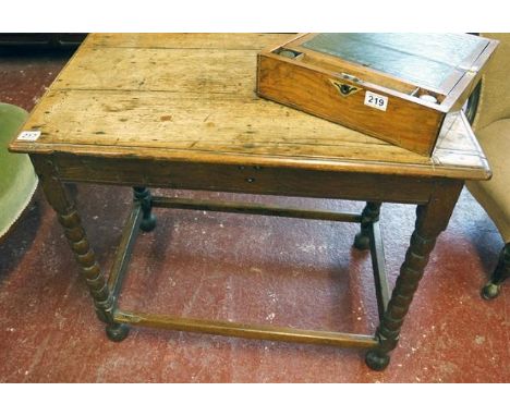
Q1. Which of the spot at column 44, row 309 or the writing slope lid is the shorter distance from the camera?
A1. The closer one is the writing slope lid.

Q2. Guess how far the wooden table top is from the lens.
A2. I'd estimate 1.38m.

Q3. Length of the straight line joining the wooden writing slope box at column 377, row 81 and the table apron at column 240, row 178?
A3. About 0.32m.

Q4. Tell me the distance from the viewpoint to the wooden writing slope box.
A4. It's roughly 1.30m from the lens.

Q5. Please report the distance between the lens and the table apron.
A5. Looks like 1.33m.

